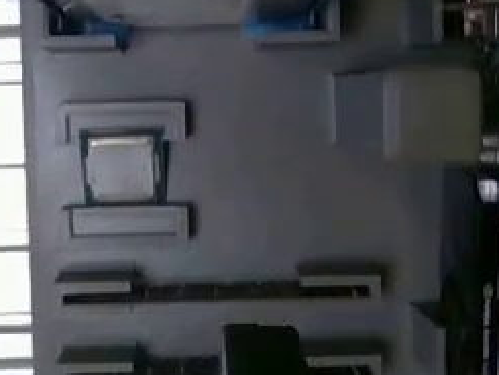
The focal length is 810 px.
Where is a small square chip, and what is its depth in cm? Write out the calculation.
Position in the image: (123, 168)
Endpoints: (84, 168), (161, 168)
Size in the image = 161 - 84 = 77 px
True size: about 3.5 cm
Distance = focal length * true size / size in the image = 810 * 3.5 / 77 = 36.8 cm
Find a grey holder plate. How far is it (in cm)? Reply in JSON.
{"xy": [223, 164], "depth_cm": 37.0}
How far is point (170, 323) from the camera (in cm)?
37.2
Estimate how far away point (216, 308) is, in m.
0.371
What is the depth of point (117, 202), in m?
0.366
